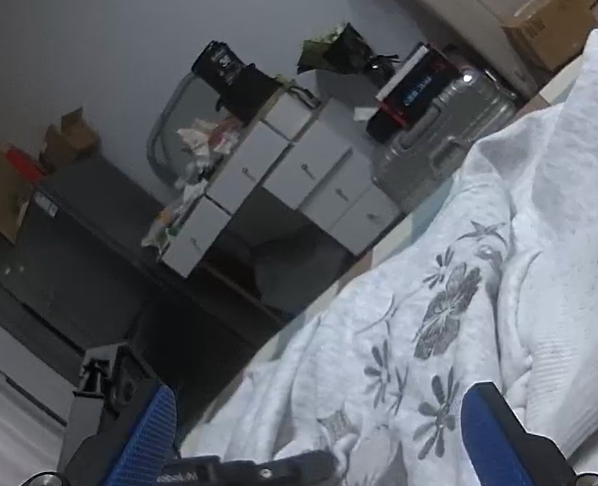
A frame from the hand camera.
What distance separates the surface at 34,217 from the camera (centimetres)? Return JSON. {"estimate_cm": 209}
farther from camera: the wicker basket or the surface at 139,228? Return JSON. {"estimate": null}
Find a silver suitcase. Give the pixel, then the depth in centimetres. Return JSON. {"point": [446, 121], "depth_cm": 128}
